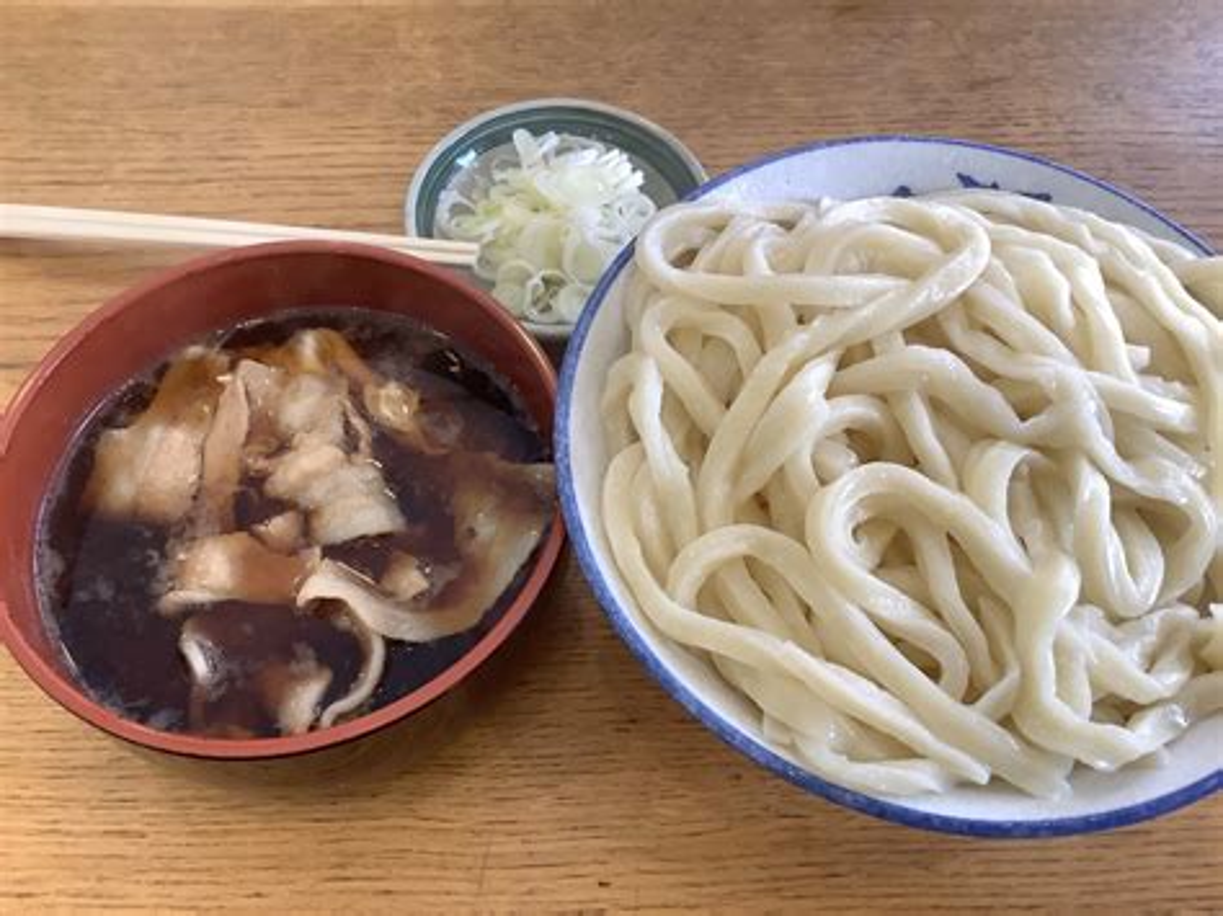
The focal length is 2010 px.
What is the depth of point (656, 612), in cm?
48.2
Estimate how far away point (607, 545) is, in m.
0.494
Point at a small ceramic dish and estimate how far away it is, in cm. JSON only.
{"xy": [540, 119], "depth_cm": 63.9}
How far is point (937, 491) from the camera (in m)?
0.484
